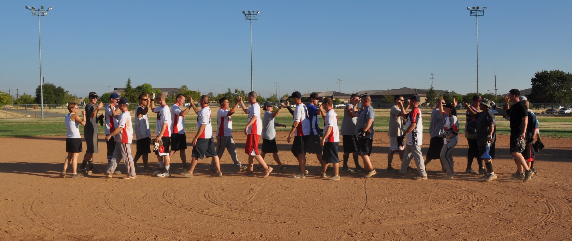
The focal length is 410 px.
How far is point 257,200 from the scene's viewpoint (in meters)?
6.24

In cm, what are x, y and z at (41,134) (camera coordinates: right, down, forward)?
(-1168, 65, 1934)

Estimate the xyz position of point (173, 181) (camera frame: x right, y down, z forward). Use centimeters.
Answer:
(-214, 115, 768)

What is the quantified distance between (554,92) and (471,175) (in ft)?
206

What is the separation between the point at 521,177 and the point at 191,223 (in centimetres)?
603

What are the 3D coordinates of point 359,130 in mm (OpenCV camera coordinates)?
(1417, 192, 7777)

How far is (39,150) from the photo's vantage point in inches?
503

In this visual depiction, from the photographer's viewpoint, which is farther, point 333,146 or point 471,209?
point 333,146

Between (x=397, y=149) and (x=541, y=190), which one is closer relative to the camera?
(x=541, y=190)

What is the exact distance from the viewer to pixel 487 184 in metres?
7.26

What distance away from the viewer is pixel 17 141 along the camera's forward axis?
15.9 m

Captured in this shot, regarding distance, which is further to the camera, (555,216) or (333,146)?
(333,146)

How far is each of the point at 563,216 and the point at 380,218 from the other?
2.36 metres

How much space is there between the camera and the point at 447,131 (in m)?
7.81

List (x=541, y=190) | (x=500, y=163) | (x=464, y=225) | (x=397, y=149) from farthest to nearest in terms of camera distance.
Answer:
(x=500, y=163)
(x=397, y=149)
(x=541, y=190)
(x=464, y=225)

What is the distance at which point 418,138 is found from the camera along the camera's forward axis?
7707 millimetres

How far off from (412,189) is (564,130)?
19.2 metres

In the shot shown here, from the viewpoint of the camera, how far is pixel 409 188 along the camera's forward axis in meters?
6.98

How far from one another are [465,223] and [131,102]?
48.8m

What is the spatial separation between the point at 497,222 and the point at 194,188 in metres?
4.69

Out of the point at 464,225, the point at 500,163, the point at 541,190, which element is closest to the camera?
the point at 464,225

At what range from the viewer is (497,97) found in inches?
2562

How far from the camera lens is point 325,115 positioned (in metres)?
7.66
